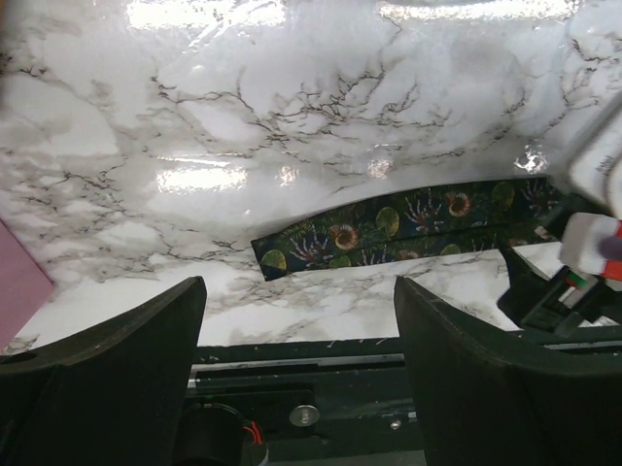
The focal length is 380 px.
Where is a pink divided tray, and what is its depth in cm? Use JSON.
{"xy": [26, 288], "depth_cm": 27.1}
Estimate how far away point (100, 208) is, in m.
0.27
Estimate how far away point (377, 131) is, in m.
0.27
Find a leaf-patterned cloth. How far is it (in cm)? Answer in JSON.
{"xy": [467, 217], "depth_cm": 29.1}
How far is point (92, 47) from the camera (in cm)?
22.8
